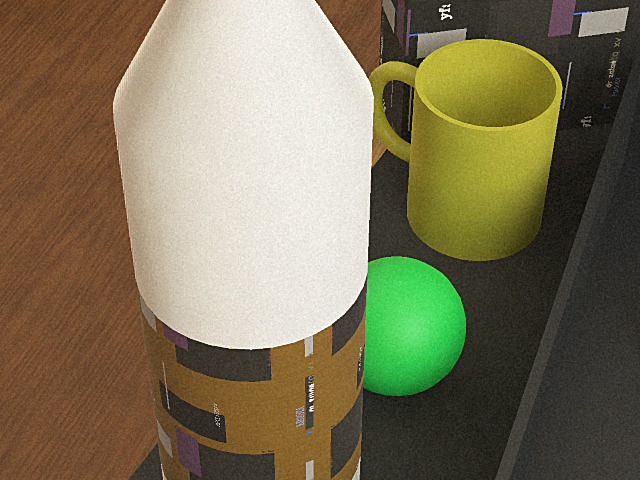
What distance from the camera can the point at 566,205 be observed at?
762mm

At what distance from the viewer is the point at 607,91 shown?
79.2 cm

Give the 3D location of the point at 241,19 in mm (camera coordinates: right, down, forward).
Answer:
(-24, -67, 414)

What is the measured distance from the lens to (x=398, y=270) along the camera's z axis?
634mm

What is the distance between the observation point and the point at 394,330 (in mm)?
620

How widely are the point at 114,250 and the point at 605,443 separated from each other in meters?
1.32

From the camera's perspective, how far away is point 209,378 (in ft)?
1.64

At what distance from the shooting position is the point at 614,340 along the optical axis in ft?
2.25

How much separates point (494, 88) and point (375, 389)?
193mm

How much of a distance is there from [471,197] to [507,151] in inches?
1.38

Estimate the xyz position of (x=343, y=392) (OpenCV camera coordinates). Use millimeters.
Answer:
(9, 59, 529)

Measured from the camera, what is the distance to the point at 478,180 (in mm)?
690

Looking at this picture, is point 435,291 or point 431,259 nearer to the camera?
point 435,291

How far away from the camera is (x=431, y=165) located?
70.0 cm

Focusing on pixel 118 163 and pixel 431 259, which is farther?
pixel 118 163

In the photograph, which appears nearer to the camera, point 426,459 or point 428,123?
point 426,459

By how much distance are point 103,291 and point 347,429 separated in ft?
4.34
